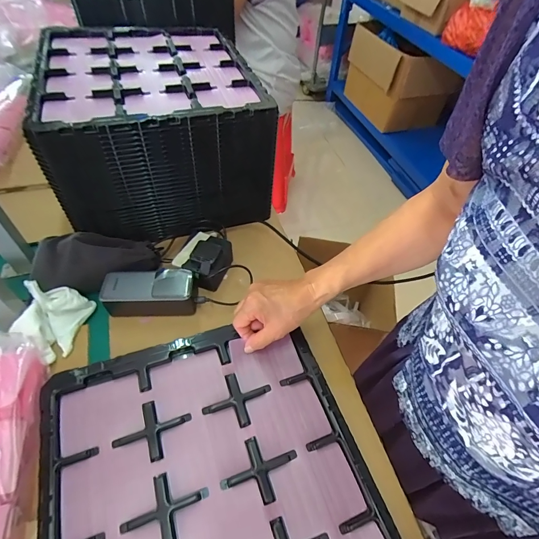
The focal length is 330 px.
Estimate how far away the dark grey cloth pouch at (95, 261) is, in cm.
52.7
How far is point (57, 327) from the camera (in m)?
0.43
